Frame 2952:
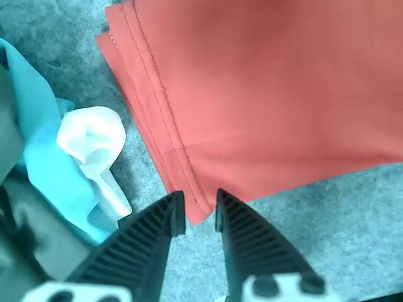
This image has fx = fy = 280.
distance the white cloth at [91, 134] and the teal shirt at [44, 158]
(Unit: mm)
29 millimetres
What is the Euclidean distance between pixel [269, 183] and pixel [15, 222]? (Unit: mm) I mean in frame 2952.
165 millimetres
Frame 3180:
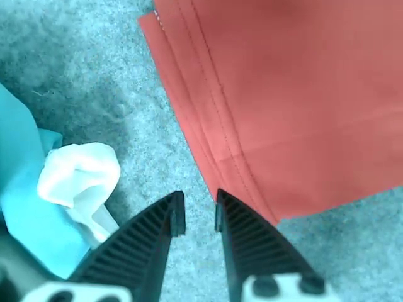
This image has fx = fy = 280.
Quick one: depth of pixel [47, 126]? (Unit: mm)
175 millimetres
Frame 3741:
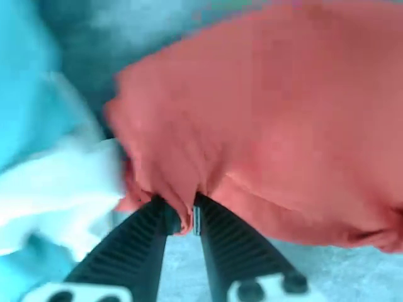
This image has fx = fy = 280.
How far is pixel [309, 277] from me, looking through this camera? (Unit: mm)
228 millimetres
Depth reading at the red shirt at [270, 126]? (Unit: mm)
143 millimetres
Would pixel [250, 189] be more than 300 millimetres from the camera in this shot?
no
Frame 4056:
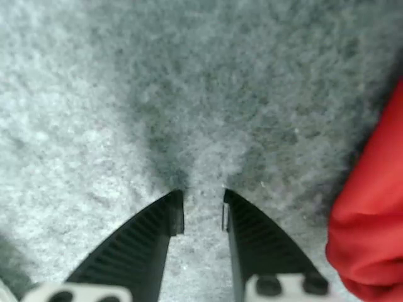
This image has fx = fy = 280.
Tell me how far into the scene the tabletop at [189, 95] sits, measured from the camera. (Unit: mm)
88 millimetres
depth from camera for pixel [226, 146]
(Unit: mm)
102 millimetres
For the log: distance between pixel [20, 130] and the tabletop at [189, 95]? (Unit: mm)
56 millimetres
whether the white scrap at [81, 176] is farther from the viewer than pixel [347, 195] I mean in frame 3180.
no
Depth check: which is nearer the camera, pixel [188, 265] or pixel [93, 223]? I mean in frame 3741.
pixel [93, 223]
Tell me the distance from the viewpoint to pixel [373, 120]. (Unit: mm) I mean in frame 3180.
176 millimetres
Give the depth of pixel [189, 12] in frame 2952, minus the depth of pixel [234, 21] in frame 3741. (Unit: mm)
57 millimetres
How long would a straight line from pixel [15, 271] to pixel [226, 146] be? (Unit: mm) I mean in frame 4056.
138 millimetres
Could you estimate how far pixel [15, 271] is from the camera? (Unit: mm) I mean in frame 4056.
154 millimetres
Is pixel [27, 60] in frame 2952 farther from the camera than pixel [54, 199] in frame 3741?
yes
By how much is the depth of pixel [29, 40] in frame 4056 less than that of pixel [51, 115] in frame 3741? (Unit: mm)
36 millimetres
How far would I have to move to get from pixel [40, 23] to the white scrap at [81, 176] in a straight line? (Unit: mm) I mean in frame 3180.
87 millimetres
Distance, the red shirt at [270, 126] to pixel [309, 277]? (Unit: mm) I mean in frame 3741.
151 millimetres
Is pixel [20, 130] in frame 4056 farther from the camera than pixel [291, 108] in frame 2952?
no
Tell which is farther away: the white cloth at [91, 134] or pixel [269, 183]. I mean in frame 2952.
pixel [269, 183]
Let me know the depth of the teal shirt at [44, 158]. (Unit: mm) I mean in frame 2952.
152 millimetres
